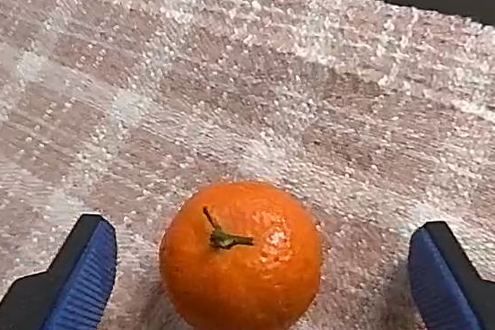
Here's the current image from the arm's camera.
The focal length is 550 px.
width of the stemmed mandarin at (241,261)? around 3.6 centimeters
